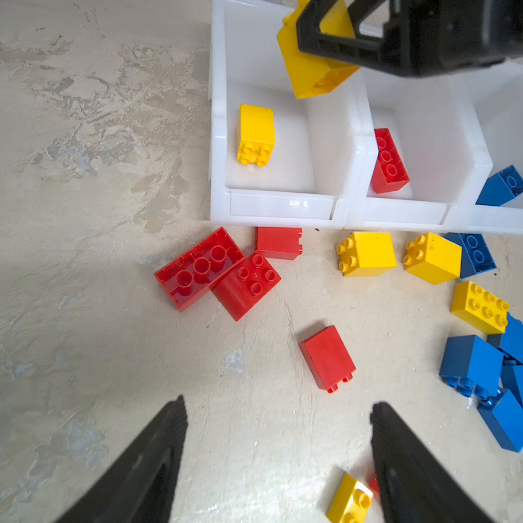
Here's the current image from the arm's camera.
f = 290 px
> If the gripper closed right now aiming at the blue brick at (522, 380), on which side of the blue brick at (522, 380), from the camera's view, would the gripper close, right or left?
Left.
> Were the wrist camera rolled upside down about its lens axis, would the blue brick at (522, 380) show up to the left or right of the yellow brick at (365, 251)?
Left.
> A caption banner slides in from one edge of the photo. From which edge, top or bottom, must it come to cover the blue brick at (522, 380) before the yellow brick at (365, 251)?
Bottom.
